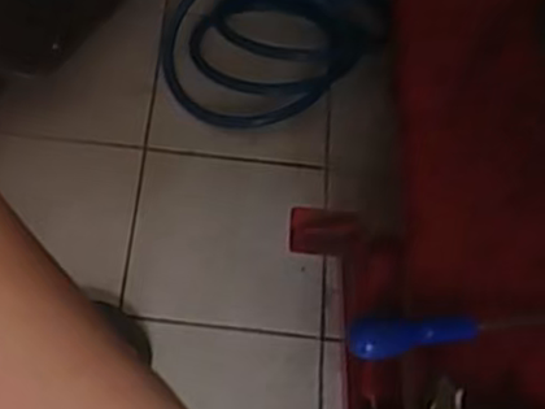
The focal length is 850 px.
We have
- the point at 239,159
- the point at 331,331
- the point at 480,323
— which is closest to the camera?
the point at 480,323

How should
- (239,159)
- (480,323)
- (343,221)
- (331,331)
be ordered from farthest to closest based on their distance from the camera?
(239,159), (331,331), (343,221), (480,323)

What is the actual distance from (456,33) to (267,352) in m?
0.345

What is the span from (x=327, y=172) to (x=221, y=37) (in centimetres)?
18.9

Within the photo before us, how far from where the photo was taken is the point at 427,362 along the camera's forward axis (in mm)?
636

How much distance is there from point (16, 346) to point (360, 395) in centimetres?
44.1

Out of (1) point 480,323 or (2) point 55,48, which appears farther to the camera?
(2) point 55,48

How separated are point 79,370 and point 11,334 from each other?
0.022 m

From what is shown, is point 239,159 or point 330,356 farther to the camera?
point 239,159

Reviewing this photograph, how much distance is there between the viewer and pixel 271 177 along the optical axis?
35.47 inches

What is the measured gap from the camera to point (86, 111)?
89.8cm

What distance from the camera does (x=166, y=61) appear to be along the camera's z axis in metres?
0.950

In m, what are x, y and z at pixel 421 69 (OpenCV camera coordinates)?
(0.137, -0.125, 0.810)

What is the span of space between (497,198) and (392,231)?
13.5 cm

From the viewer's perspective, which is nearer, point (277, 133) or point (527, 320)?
point (527, 320)

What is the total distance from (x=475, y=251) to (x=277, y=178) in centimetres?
29.0

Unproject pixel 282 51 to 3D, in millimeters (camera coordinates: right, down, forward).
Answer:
(9, -158, 886)

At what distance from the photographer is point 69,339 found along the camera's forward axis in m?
0.238

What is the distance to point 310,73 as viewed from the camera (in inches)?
34.82

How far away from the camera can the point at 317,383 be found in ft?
2.684

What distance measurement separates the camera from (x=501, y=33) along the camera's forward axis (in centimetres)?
78.3

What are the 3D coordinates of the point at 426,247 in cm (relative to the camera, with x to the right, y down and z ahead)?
(11.5, 3.3, 65.7)

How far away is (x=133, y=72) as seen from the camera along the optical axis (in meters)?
0.928
